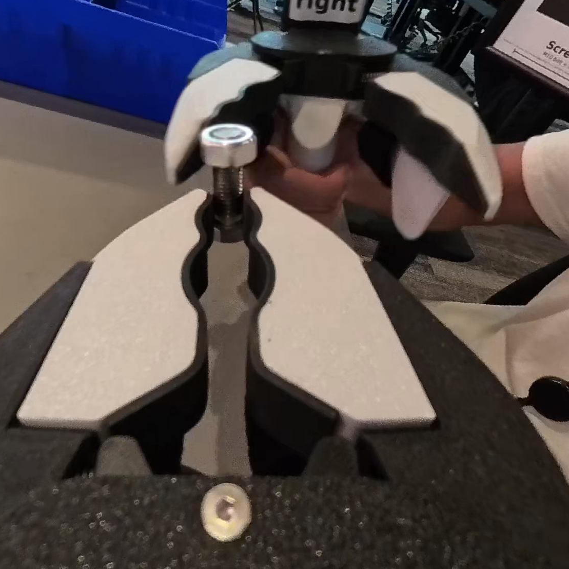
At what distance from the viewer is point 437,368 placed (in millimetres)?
77

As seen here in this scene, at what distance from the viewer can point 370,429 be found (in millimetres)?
68

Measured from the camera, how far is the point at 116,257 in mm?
92

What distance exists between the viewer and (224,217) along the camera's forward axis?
129 mm

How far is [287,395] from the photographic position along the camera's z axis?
0.233 ft

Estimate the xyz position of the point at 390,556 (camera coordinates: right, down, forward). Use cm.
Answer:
(1.1, 2.9, 5.2)

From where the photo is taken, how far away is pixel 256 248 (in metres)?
0.10

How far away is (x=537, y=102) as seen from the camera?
70.1 cm

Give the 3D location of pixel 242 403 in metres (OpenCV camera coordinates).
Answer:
(-0.028, 0.068, 0.256)

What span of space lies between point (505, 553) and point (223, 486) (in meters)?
0.03

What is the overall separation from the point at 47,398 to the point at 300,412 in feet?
0.13

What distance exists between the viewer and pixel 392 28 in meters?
3.66

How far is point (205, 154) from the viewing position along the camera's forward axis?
0.12 m

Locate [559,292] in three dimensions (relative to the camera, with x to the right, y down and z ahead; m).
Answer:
(0.244, 0.002, 0.417)
